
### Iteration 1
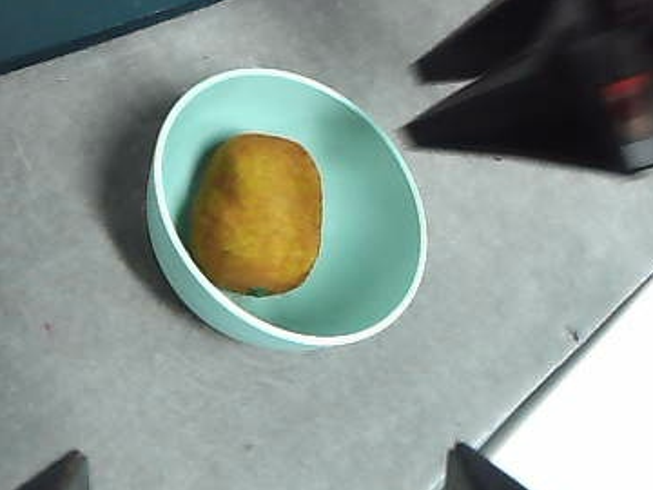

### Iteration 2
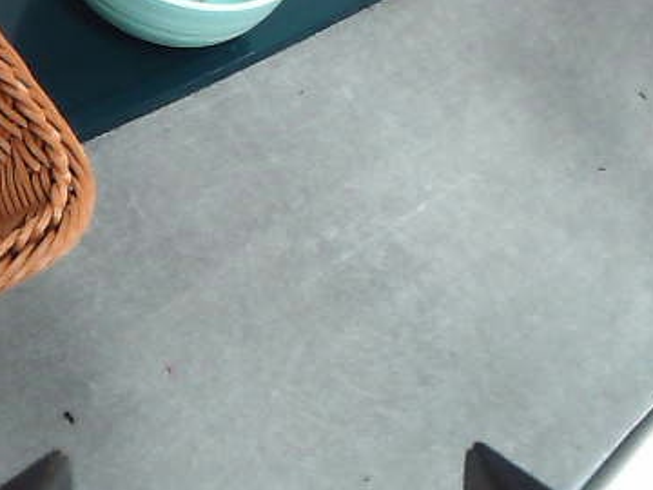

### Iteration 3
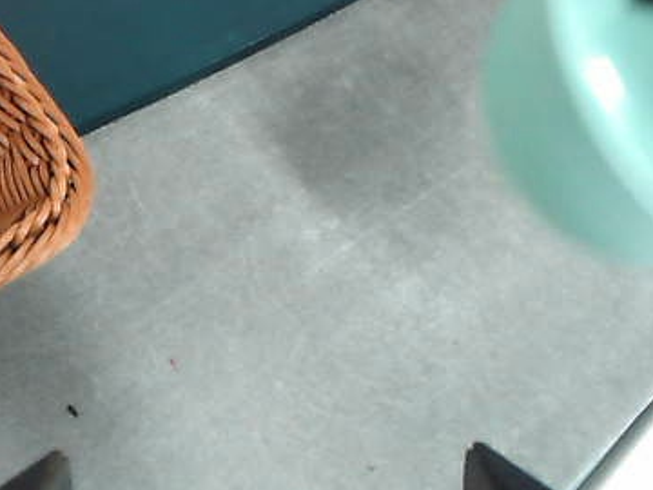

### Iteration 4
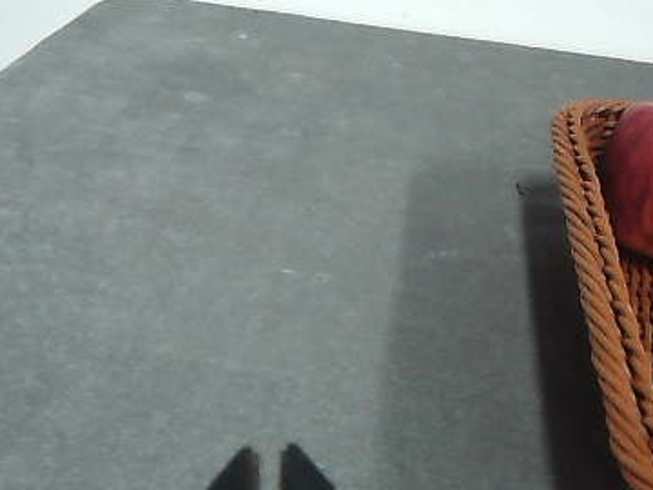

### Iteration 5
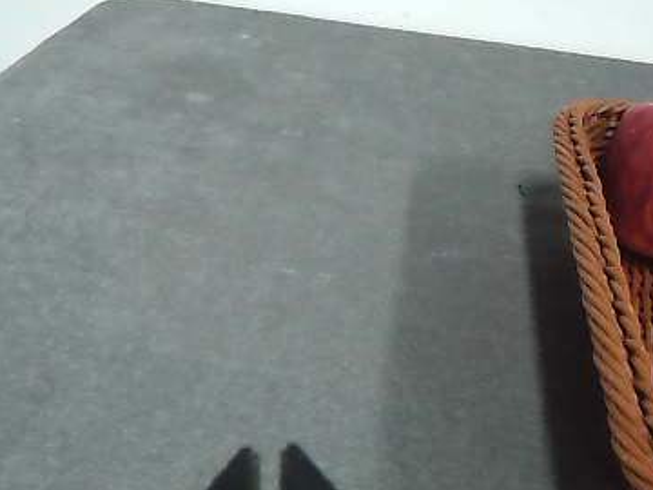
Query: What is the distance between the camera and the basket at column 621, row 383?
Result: About 24.1 centimeters.
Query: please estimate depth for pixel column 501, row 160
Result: Pixel column 501, row 160 sits about 50.8 centimeters away.
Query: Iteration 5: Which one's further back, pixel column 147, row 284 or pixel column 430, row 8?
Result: It's pixel column 430, row 8.
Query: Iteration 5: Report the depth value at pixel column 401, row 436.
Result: Around 29.4 centimeters.
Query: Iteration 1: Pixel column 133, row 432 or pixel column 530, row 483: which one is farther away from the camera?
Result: Farther: pixel column 530, row 483
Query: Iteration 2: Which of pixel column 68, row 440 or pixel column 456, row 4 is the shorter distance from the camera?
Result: Pixel column 68, row 440 is in front.
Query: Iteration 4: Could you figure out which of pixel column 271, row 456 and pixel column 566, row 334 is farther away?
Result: It would be pixel column 566, row 334.
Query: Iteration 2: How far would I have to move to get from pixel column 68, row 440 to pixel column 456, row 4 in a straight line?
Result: I'd say 33.1 centimeters.
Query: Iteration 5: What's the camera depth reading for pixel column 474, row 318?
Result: The camera is 36.2 centimeters from pixel column 474, row 318.
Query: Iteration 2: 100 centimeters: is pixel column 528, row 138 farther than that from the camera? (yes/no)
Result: no
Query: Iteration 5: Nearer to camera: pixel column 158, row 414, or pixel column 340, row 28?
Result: The closer one is pixel column 158, row 414.
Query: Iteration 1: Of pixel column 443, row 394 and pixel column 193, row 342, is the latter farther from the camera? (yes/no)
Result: no
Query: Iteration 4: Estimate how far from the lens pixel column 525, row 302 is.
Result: Somewhere near 37.8 centimeters.
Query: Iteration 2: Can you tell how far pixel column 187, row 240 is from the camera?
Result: It's roughly 35.2 centimeters from the lens.
